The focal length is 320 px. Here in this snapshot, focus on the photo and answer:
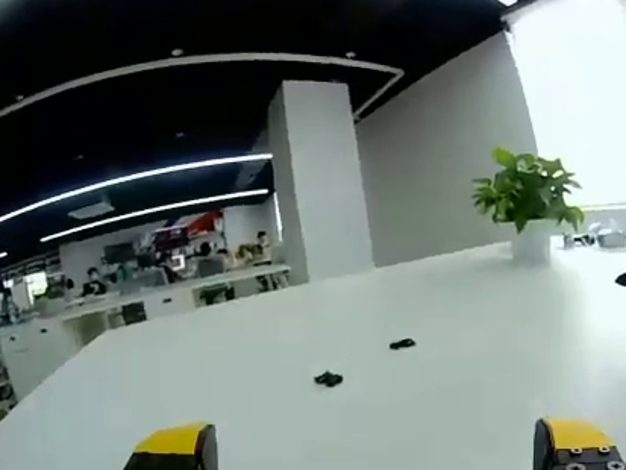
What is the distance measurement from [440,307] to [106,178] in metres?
5.102

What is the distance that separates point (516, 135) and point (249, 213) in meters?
4.295

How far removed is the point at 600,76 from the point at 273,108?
2.891m

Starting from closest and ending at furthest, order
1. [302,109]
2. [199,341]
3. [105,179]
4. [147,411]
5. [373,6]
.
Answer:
1. [147,411]
2. [199,341]
3. [373,6]
4. [302,109]
5. [105,179]

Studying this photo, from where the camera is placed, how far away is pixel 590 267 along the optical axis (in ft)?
1.830

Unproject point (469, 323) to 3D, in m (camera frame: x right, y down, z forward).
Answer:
(0.218, 0.122, 0.401)

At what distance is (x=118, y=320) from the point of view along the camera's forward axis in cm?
259.4

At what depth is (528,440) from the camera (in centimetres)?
14.0

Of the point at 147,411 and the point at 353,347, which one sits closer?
the point at 147,411

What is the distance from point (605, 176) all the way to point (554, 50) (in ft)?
3.416

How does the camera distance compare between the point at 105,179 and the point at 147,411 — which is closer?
the point at 147,411

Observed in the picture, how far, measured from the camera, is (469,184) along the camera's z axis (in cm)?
246.6

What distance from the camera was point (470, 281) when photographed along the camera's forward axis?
675mm

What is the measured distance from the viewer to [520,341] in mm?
294

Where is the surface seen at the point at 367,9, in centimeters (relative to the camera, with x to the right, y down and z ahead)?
(33.2, -178.2, 204.6)

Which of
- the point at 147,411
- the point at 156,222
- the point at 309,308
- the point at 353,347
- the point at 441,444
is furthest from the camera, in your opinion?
the point at 156,222

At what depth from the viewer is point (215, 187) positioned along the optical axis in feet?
17.484

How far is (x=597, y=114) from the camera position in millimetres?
1429

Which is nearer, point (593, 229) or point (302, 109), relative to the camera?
point (593, 229)

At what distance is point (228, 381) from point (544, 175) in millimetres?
975

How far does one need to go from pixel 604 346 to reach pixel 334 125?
117.24 inches

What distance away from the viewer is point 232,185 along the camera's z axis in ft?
17.633

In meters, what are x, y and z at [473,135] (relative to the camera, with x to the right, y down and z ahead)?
(1.293, -0.871, 2.356)
